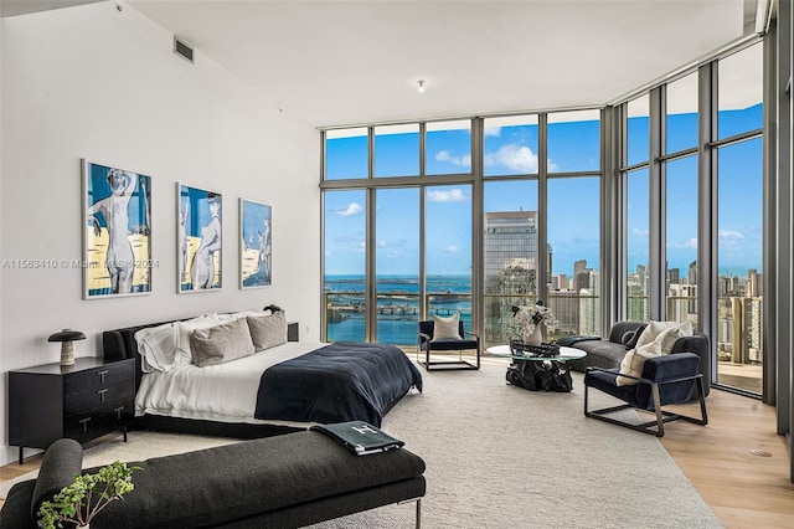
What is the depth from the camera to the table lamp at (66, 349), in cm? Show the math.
Edge pixels: (47, 338), (85, 338)
Real span across the view ≈ 26.6 cm
Span in pixels = 85 − 47 = 38 px
Focal length ≈ 540 px
Distance = focal length × real span ÷ span in pixels = 540 × 26.6 ÷ 38 = 378.0 cm
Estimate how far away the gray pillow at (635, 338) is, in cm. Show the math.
Edge pixels: (642, 325), (628, 350)
Real span across the view ≈ 32.7 cm
Span in pixels = √((642 − 628)² + (350 − 325)²) = 29 px
Distance = focal length × real span ÷ span in pixels = 540 × 32.7 ÷ 29 = 608.9 cm
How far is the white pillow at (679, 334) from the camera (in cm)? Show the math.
Edge pixels: (662, 347), (692, 324)
Real span across the view ≈ 34.3 cm
Span in pixels = √((692 − 662)² + (347 − 324)²) = 38 px
Distance = focal length × real span ÷ span in pixels = 540 × 34.3 ÷ 38 = 487.4 cm
